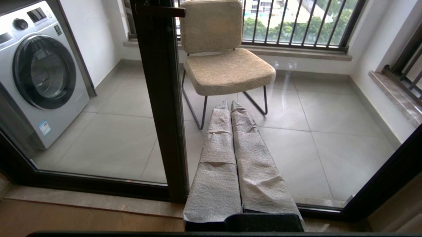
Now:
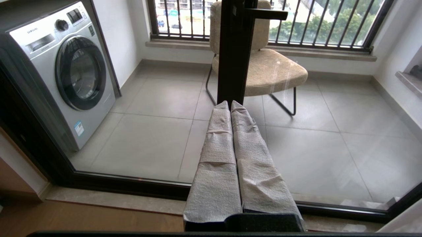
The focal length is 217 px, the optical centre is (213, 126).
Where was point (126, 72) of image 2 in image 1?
[102, 72]
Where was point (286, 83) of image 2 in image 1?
[253, 81]
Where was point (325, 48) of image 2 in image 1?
[302, 47]
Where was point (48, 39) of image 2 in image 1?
[4, 38]
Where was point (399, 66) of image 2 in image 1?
[371, 65]
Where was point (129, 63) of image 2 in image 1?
[106, 63]
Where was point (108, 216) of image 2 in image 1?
[66, 214]
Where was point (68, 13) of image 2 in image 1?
[28, 13]
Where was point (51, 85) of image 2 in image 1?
[9, 83]
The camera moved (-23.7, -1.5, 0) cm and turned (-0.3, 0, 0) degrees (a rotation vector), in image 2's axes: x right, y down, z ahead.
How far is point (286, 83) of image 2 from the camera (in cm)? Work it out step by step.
Same point in image 1: (253, 81)
Lens distortion: small
Corrected for the turn = (253, 81) rotated by (0.3, 0, 0) degrees = (253, 80)
Parallax in x = 253 - 286 = -33 px
Pixels from centre = 253 - 213 = 40 px
Depth = (focal length × move right - pixels from centre × move ahead) / parallax = (217 × (-23.7) - 40 × 0) / (-33) = (-5142.9 - 0) / (-33) = -5142.9 / (-33) = 155.8 cm
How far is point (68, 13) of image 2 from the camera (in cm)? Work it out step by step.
Same point in image 1: (28, 13)
Lens distortion: small
Corrected for the turn = (28, 13) rotated by (0.3, 0, 0) degrees = (27, 12)
Parallax in x = 27 - 68 = -41 px
Pixels from centre = 27 - 213 = -186 px
Depth = (focal length × move right - pixels from centre × move ahead) / parallax = (217 × (-23.7) - (-186) × 0) / (-41) = (-5142.9 - 0) / (-41) = -5142.9 / (-41) = 125.4 cm
